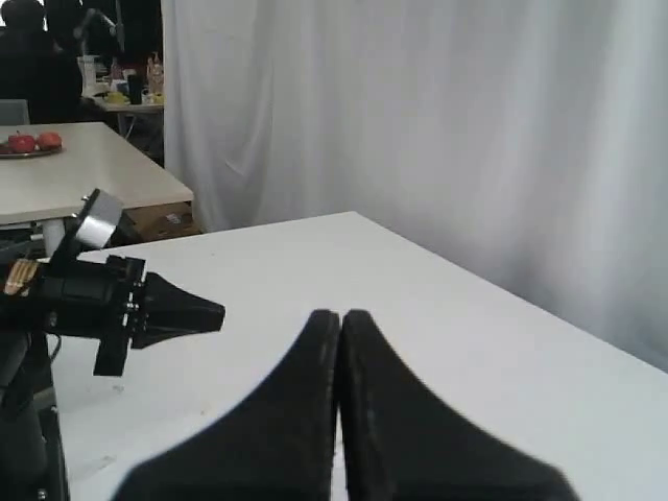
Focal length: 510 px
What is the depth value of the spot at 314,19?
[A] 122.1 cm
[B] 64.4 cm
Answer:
[A] 122.1 cm
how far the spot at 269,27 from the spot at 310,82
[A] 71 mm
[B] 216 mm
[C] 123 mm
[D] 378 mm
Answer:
[B] 216 mm
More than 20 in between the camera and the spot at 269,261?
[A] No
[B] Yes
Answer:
[B] Yes
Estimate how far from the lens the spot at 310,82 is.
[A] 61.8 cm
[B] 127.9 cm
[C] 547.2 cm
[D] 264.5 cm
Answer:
[B] 127.9 cm
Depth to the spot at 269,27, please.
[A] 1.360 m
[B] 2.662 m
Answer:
[A] 1.360 m
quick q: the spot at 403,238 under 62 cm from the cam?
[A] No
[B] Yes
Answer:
[A] No
